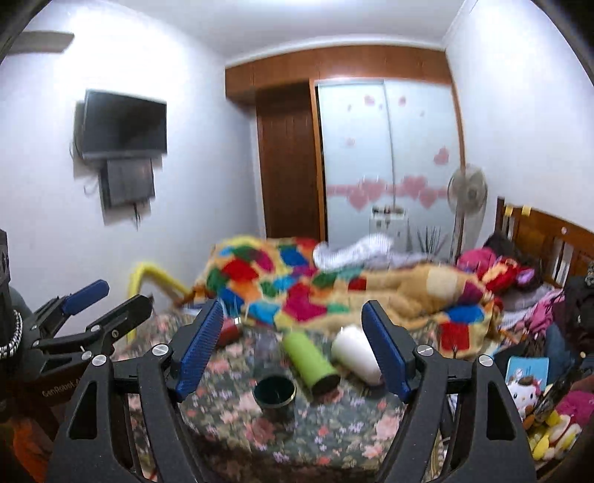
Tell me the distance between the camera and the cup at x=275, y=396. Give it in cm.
36.2 centimeters

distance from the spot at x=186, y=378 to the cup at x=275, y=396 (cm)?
37.8 centimeters

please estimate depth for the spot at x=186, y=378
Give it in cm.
6.6 centimeters

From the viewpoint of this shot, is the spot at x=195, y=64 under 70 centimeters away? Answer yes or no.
no

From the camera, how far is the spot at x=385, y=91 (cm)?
176.0 centimeters

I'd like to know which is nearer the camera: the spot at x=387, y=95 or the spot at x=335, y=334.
the spot at x=335, y=334

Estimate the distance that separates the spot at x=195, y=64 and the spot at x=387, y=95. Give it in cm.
192.9 centimeters

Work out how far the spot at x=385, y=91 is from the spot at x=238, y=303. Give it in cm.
228.5 centimeters

